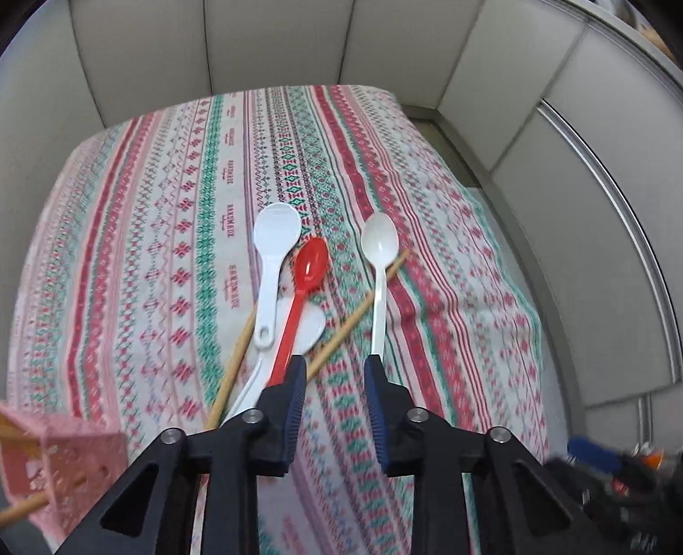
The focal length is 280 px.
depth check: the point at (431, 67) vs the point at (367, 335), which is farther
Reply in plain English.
I think the point at (431, 67).
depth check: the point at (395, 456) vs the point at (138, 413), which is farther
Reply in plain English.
I think the point at (138, 413).
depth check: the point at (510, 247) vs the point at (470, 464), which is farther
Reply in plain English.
I think the point at (510, 247).
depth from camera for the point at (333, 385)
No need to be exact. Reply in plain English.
Depth: 0.19 m.
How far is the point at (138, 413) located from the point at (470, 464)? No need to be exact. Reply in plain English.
Roughly 0.22 m in a straight line.
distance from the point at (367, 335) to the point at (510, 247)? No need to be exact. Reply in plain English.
Roughly 0.73 m in a straight line.
